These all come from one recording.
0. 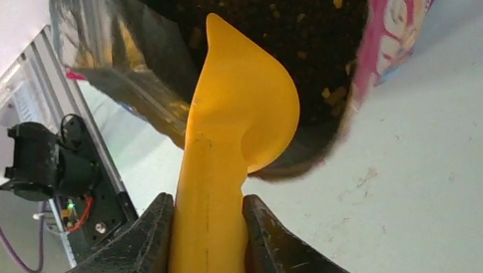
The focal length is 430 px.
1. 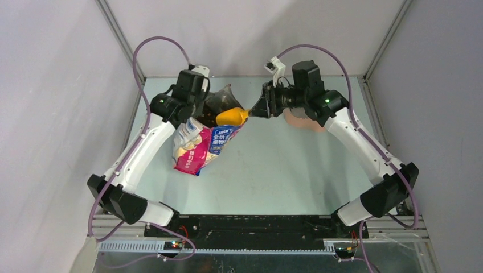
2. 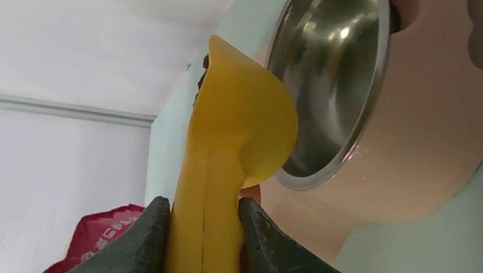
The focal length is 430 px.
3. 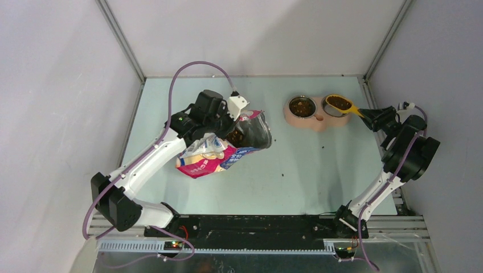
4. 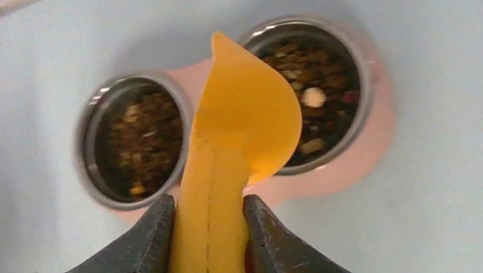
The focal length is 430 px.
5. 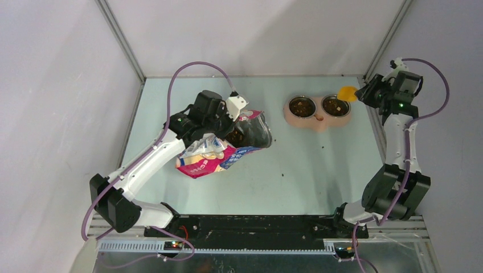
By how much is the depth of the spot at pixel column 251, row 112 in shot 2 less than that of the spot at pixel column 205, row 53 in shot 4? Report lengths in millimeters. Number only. 276
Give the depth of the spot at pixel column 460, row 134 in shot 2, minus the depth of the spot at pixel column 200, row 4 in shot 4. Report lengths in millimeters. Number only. -272
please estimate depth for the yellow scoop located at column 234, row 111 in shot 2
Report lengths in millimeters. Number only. 167
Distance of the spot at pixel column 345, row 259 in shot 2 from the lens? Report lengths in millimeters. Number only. 277
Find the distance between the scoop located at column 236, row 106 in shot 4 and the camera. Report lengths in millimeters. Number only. 171
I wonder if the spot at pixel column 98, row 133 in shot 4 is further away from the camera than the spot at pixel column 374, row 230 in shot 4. Yes.
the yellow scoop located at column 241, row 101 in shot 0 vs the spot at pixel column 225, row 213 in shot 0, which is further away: yellow scoop located at column 241, row 101 in shot 0
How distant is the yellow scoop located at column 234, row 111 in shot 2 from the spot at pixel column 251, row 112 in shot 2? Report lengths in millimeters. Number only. 7
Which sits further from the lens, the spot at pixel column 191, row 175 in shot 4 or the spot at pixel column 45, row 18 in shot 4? spot at pixel column 45, row 18 in shot 4
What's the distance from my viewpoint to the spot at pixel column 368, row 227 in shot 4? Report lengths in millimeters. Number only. 361
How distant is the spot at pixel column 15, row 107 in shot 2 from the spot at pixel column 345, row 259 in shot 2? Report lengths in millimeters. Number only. 1054
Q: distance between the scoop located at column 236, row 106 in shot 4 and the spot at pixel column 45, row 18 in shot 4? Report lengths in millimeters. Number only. 470
